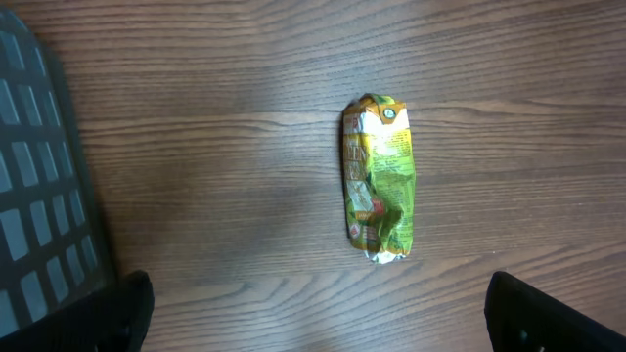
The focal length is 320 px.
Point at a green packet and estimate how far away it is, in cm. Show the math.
Location: (380, 181)
Edge pixels: (371, 94), (386, 263)
Size in the image = √((386 - 371)² + (263 - 94)²) = 170 px
Physical size ≈ 14.4 cm
Depth = focal length × physical size / size in the image = 320 × 14.4 / 170 = 27.1 cm
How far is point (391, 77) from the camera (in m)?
0.301
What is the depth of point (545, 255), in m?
0.349
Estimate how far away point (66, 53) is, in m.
0.263
